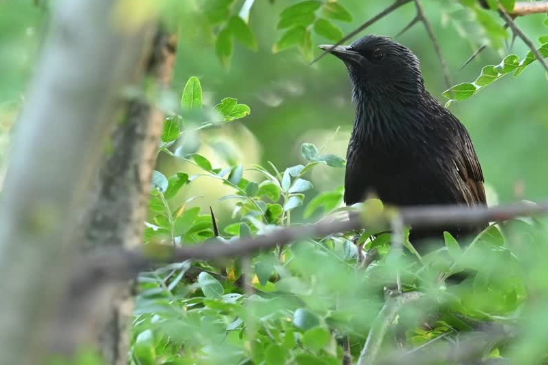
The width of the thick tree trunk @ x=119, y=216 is 3.1 cm.
